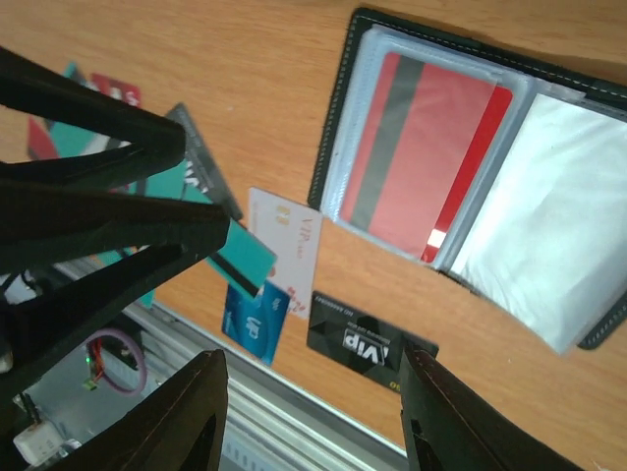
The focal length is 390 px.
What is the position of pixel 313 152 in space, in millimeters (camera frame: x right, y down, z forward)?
(0, -45, 213)

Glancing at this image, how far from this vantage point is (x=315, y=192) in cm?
21.9

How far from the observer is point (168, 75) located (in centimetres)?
24.3

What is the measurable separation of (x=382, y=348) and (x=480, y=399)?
18.3cm

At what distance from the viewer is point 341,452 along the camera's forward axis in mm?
311

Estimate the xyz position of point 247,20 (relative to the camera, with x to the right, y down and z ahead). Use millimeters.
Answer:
(-35, -112, 199)

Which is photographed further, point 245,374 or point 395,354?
point 245,374

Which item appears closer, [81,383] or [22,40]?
[22,40]

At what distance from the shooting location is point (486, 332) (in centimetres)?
20.4

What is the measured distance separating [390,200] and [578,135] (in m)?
0.078

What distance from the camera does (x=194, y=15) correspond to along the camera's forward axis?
0.215 meters

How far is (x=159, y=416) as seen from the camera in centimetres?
6.3

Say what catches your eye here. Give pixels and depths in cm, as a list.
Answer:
- aluminium rail [294,433]: 33.6 cm

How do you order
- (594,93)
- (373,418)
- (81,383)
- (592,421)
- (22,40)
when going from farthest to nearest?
(81,383)
(22,40)
(373,418)
(592,421)
(594,93)

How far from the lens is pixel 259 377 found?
0.353 metres

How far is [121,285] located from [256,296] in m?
0.181

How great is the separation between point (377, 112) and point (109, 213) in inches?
4.92

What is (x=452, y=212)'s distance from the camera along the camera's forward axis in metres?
0.174
